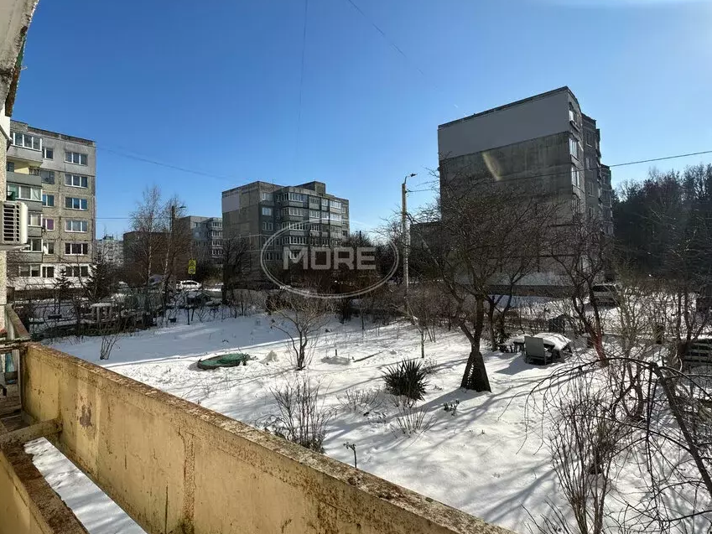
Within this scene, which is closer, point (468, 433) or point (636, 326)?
point (468, 433)

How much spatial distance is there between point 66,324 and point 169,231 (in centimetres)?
1138

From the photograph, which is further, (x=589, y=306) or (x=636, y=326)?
(x=589, y=306)

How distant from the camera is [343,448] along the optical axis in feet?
16.3

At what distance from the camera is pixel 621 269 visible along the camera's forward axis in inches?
385

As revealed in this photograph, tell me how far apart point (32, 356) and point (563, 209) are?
23.2 meters

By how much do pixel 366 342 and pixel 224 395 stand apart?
6043mm

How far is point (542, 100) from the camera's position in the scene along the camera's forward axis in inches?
1045

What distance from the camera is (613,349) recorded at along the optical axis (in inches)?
303

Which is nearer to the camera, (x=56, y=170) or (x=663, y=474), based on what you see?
(x=663, y=474)

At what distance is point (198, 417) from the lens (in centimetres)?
120

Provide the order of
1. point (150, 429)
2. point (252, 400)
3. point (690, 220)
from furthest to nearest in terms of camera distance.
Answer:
point (690, 220) > point (252, 400) > point (150, 429)

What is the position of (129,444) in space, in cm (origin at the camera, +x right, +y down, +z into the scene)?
(-92, 71, 146)

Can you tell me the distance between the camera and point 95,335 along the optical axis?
12.0 meters

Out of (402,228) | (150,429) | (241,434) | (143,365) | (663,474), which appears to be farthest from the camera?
(402,228)

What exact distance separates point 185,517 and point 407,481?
350 centimetres

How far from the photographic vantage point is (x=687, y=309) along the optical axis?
7292 millimetres

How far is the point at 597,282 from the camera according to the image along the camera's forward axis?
1519cm

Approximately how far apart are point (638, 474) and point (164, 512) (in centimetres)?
521

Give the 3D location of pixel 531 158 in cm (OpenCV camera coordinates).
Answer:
(1208, -759, 2699)

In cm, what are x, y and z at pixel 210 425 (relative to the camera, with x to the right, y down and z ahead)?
(-46, 49, 115)

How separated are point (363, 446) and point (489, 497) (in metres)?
1.70

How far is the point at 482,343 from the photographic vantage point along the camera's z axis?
12129 mm
